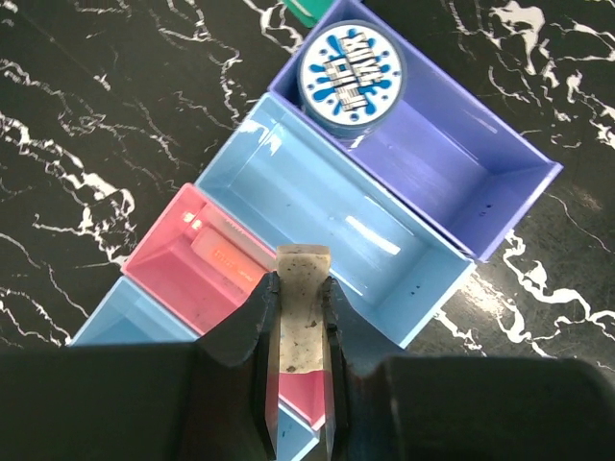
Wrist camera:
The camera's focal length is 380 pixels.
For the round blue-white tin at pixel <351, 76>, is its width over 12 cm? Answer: No.
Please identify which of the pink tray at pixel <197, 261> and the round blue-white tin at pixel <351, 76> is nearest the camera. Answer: The round blue-white tin.
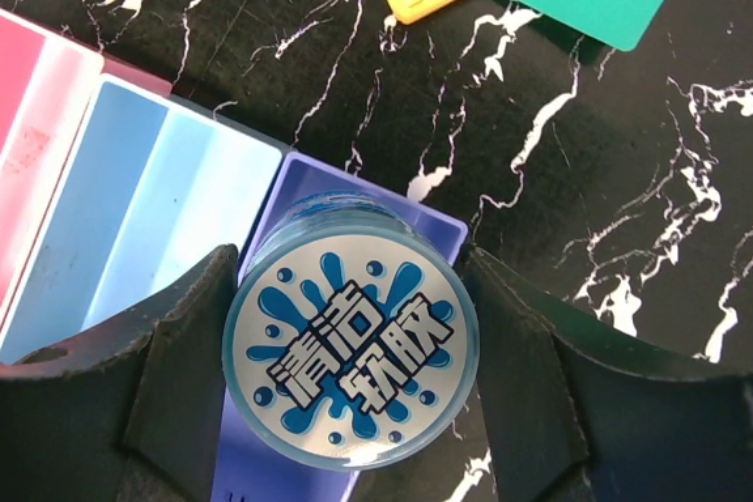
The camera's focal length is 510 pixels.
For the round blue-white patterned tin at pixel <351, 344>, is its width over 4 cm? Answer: Yes.
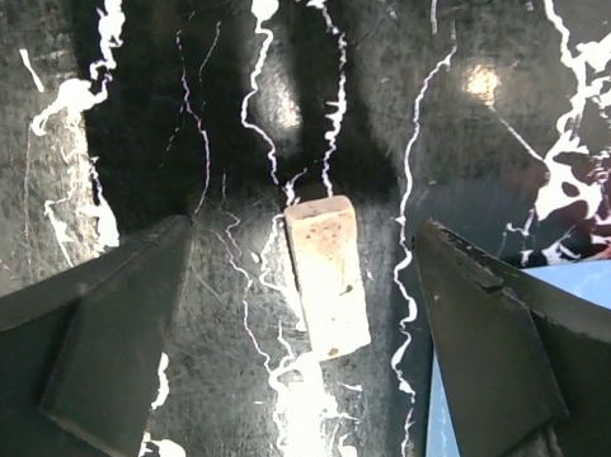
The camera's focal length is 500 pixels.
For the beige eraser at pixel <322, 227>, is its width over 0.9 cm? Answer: Yes.
